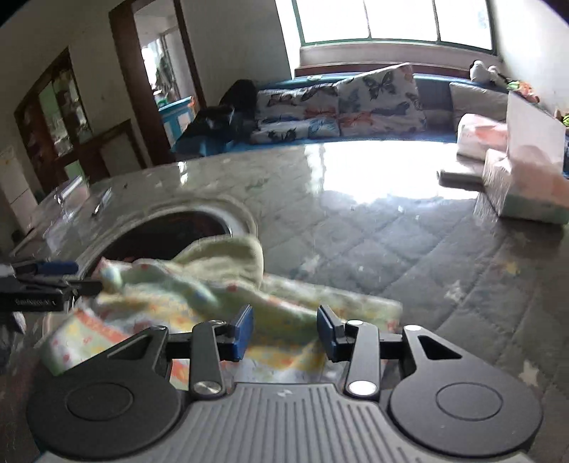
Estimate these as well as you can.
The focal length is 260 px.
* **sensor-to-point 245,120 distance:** 168 centimetres
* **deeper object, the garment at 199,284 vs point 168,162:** Point 168,162
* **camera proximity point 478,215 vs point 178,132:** Point 478,215
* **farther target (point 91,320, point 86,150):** Point 86,150
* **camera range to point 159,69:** 306 centimetres
